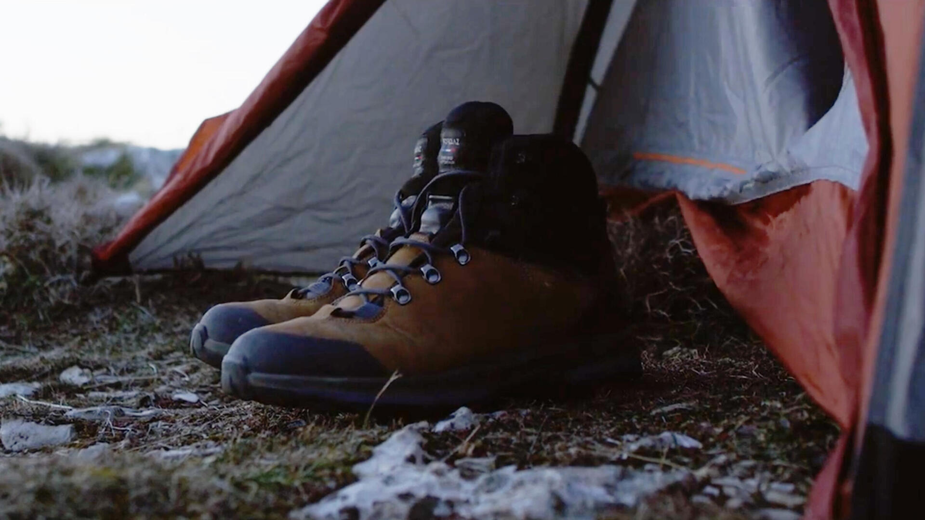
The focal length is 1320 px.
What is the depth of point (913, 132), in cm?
70.6
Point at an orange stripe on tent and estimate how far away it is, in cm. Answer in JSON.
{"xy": [687, 162], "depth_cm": 134.6}
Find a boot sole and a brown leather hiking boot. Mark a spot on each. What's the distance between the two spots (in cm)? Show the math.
Boot sole: pixel (436, 385), depth ≈ 89.4 cm
Brown leather hiking boot: pixel (462, 298), depth ≈ 91.1 cm
Offset across the image ≈ 6.1 cm
Depth offset = 91.1 - 89.4 = 1.7 cm
Total distance = sqrt(offset across the image^2 + depth offset^2) = sqrt(6.1^2 + 1.7^2) = 6.3 cm
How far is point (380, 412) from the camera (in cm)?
89.0
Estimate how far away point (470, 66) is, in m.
1.480
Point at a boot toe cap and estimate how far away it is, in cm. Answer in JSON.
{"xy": [300, 355], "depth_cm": 87.0}
